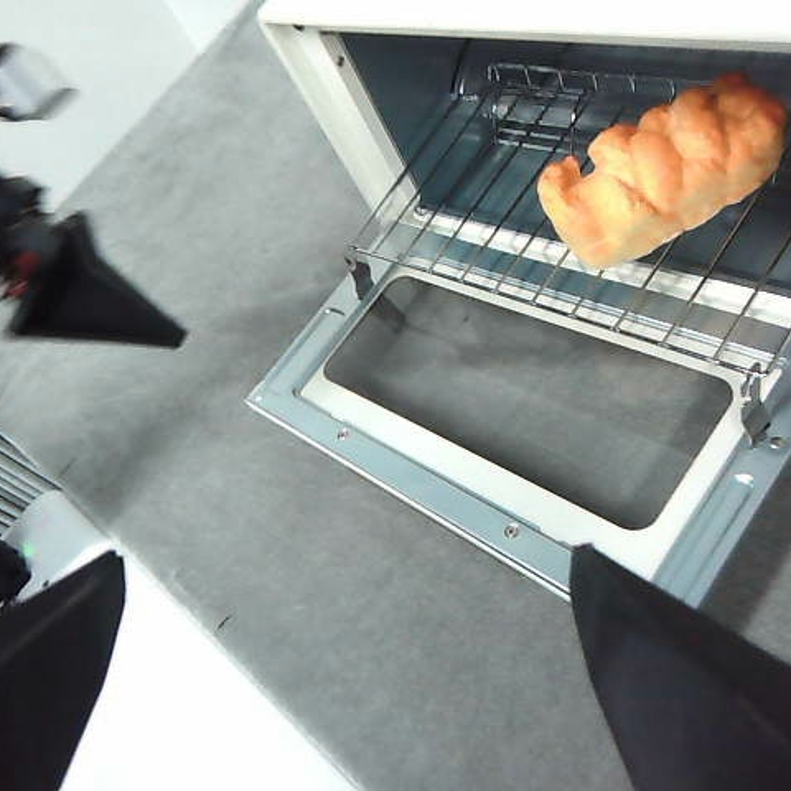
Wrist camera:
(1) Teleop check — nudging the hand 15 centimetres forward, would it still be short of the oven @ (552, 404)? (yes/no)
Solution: yes
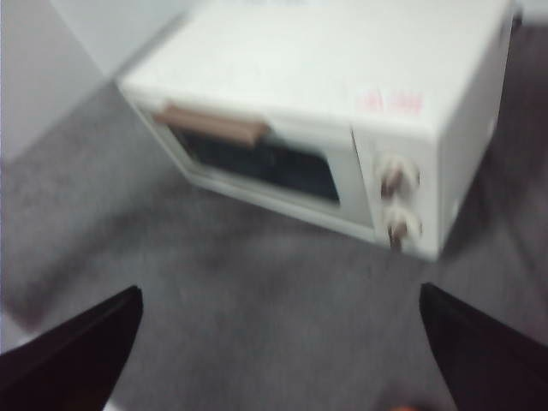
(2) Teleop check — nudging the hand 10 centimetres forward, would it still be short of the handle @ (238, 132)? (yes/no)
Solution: yes
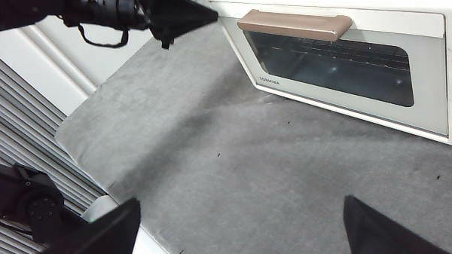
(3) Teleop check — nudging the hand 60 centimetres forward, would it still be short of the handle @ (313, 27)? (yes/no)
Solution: no
